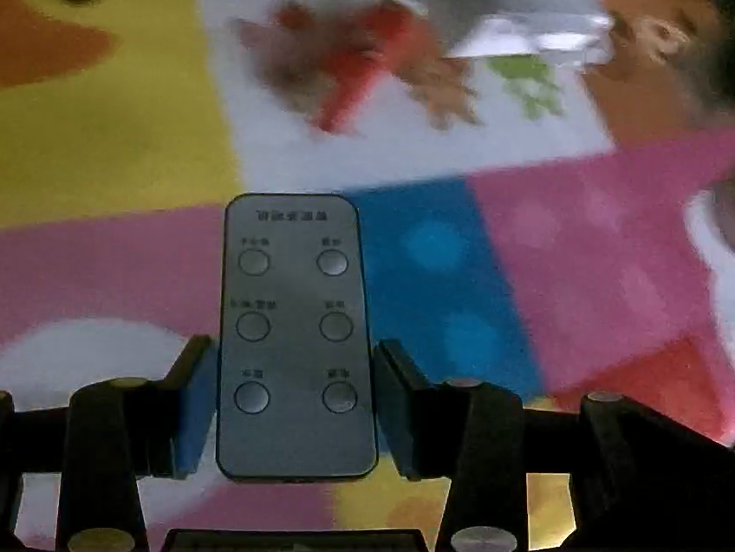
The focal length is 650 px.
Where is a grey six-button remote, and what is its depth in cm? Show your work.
Position in the image: (296, 347)
Edges: (221, 337), (367, 337)
Apparent size = 367 - 221 = 146 px
Real size: about 3.0 cm
Depth = focal length * real size / apparent size = 650 * 3.0 / 146 = 13.4 cm
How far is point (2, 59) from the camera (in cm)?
23.4
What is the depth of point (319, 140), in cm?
26.0
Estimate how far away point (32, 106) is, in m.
0.230
